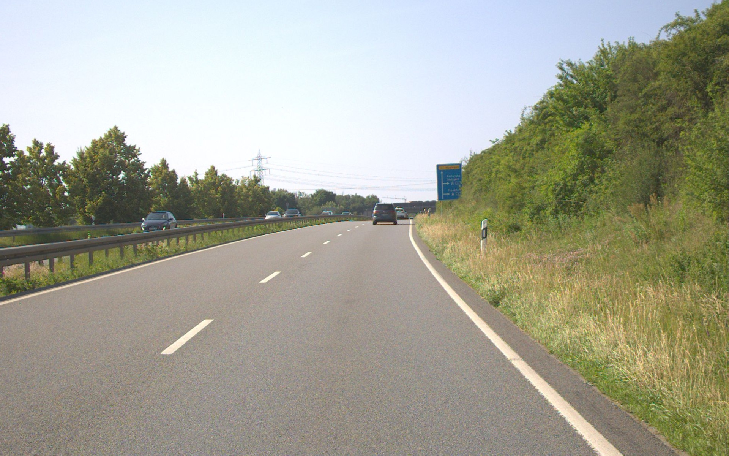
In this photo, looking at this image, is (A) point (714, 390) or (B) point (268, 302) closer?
(A) point (714, 390)

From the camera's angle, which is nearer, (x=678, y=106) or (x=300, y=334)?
(x=300, y=334)

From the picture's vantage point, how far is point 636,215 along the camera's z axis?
3055 cm

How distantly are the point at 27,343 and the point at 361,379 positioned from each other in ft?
15.5

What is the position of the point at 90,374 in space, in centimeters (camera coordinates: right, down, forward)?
(-244, 135, 1171)

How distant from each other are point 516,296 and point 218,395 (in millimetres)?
9370

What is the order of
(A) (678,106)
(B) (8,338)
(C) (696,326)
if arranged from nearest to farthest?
1. (C) (696,326)
2. (B) (8,338)
3. (A) (678,106)

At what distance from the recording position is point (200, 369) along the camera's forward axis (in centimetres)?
1219

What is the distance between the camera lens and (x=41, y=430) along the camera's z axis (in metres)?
8.95

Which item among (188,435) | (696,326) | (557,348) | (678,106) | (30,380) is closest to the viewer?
(188,435)

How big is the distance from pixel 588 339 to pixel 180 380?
13.9 feet

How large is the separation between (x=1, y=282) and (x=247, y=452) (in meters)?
16.8

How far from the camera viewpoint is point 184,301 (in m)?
20.3

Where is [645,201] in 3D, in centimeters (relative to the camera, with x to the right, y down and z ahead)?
(651, -49, 2990)

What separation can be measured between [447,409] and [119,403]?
2.53m

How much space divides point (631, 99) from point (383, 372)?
25.6 m

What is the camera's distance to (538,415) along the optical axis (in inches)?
379

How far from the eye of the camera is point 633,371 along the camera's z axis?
1099 centimetres

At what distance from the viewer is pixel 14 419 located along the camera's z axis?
9328 mm

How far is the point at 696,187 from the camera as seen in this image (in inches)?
1004

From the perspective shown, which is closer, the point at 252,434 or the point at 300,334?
the point at 252,434

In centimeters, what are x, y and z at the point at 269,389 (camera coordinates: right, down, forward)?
(-77, 138, 1085)

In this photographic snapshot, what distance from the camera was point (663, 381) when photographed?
33.4 ft
